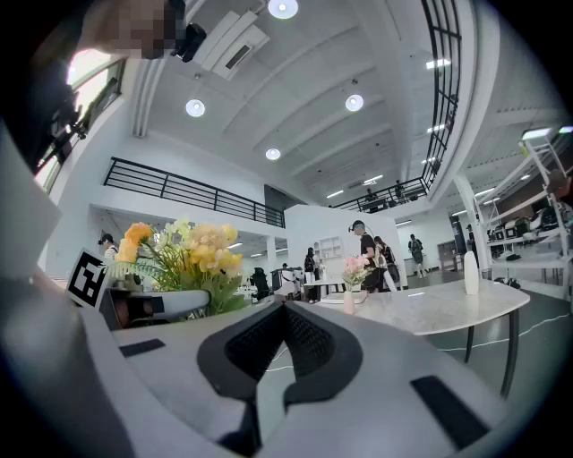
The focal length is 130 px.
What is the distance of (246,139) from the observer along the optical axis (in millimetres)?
4151

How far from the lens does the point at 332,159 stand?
5097 millimetres

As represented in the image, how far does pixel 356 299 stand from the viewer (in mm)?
847

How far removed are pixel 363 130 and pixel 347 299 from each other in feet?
18.653

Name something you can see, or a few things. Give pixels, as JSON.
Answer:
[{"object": "pink flowers", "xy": [353, 271]}]

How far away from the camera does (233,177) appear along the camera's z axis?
162.90 inches

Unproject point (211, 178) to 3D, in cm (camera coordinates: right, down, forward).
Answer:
(-224.5, -156.7, 361.1)

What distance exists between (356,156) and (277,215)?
4102mm

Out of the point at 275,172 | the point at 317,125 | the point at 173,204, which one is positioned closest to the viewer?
the point at 173,204

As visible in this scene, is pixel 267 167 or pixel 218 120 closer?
pixel 218 120

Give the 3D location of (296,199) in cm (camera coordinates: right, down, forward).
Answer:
(46.3, -140.2, 590.4)

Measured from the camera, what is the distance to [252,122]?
11.936 feet

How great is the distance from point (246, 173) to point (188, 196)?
85.16 inches

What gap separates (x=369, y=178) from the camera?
574.5 centimetres

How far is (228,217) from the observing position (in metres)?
3.620

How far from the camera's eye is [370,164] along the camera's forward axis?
16.509 ft

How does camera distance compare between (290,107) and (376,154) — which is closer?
(290,107)

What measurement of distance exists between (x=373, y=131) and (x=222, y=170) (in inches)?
217.01
